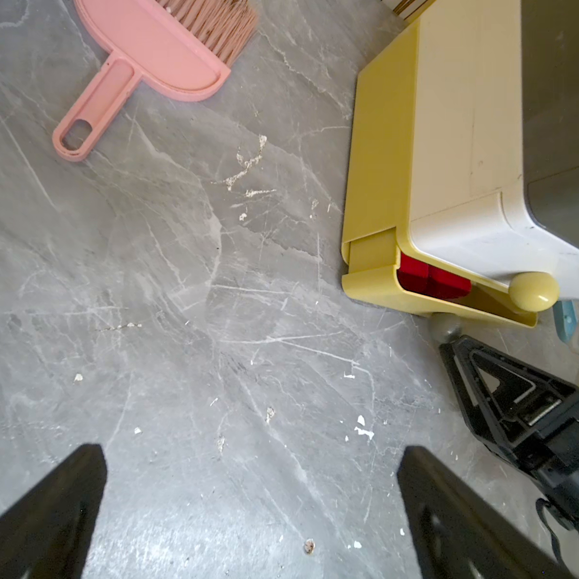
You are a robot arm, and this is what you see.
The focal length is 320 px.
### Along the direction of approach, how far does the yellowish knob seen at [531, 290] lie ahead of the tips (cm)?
14 cm.

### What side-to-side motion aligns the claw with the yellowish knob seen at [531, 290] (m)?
0.21 m right.

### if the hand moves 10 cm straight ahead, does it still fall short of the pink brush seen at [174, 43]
Yes.

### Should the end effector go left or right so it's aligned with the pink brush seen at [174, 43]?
Left.

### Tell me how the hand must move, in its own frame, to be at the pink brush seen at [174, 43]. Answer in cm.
6 cm left / 13 cm up / 23 cm forward.

